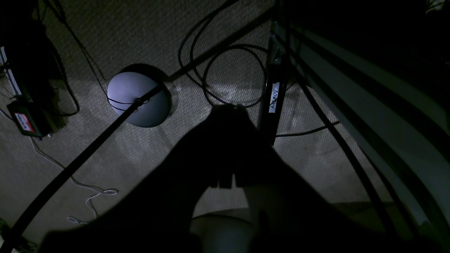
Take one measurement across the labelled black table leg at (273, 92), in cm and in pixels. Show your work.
Actual size ≈ 6.4 cm
Edges: (264, 91), (285, 94)
Apparent size = √((285 - 264)² + (94 - 91)²) = 21 px
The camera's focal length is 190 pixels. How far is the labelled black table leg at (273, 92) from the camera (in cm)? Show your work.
Depth = focal length · actual size / apparent size = 190 · 6.4 / 21 = 57.9 cm
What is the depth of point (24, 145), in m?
0.944
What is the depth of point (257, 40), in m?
0.600
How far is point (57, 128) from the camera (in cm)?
86.5
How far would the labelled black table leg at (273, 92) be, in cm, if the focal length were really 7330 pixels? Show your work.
Depth = focal length · actual size / apparent size = 7330 · 6.4 / 21 = 2233.9 cm
